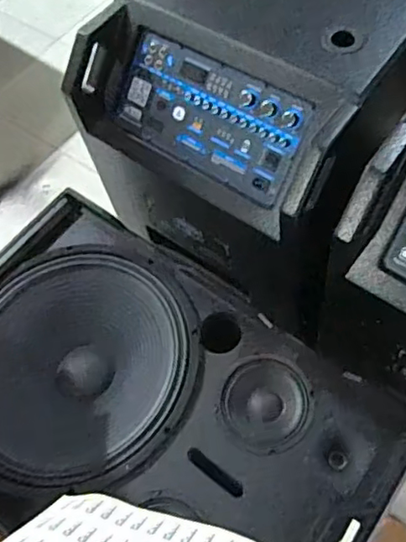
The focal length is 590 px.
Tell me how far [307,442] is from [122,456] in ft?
0.99

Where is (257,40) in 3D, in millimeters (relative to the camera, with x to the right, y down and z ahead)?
(93, -395, 972)

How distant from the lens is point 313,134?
3.008 feet

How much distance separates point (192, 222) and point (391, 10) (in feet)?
1.80

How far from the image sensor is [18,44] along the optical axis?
2.25m

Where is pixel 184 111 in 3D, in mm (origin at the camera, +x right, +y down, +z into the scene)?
(-34, -290, 1046)

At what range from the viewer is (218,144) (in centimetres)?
102.2

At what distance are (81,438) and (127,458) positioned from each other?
0.11 metres

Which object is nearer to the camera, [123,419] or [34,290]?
[123,419]

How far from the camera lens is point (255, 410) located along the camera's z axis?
1.02 metres

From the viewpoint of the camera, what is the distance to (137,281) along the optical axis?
1.16 meters

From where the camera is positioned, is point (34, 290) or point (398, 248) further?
point (34, 290)

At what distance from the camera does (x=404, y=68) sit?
3.402 feet

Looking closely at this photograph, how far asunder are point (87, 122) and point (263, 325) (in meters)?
0.51

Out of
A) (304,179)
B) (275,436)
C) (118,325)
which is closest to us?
(304,179)

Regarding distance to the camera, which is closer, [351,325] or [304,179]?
[304,179]

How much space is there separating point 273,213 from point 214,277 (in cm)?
19.7

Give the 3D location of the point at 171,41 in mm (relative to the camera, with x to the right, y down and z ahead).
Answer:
(-57, -414, 1029)

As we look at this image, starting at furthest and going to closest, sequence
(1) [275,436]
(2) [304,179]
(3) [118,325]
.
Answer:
(3) [118,325] > (1) [275,436] > (2) [304,179]

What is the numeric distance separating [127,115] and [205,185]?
8.36 inches

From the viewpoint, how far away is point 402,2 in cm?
96.2

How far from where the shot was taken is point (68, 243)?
122.6 cm

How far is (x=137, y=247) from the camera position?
1189 mm
